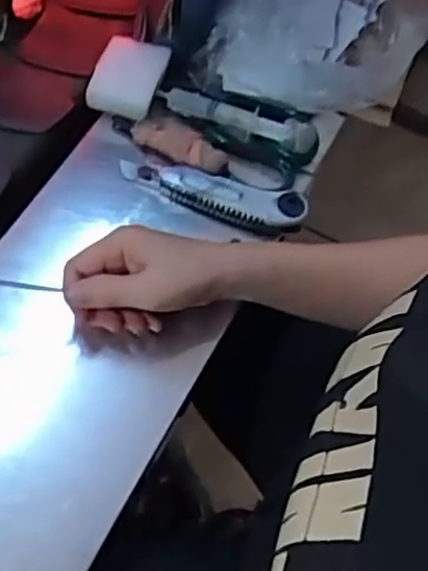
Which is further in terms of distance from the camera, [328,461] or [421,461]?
[328,461]

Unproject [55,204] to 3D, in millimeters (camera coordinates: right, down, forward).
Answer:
(-138, -71, 584)

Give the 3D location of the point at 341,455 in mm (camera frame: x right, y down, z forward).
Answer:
(60, 80, 334)

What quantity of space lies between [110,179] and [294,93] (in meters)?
0.183

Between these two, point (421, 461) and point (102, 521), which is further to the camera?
point (102, 521)

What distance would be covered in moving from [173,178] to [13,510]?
0.292 m

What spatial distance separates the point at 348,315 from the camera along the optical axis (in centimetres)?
52.6

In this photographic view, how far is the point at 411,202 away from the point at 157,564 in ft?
4.837

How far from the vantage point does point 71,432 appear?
0.504 metres

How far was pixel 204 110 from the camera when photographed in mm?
620

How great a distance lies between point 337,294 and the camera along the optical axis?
0.516 meters

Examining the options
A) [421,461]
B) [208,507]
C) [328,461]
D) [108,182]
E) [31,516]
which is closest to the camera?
[421,461]

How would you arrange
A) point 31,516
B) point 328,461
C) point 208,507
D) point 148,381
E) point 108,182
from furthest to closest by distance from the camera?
1. point 208,507
2. point 108,182
3. point 148,381
4. point 31,516
5. point 328,461

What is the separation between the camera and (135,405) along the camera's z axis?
51.8cm

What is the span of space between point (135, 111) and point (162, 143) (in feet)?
0.173

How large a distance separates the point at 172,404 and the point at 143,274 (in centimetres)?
10.7

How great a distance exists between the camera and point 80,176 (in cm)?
60.1

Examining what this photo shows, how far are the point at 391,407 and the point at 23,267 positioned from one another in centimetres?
33.2

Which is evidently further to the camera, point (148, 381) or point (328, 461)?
point (148, 381)

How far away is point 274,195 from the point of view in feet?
1.925

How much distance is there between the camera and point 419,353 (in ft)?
1.109

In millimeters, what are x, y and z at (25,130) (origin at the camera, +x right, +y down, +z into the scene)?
(-178, -146, 627)

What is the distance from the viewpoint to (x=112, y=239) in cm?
49.5
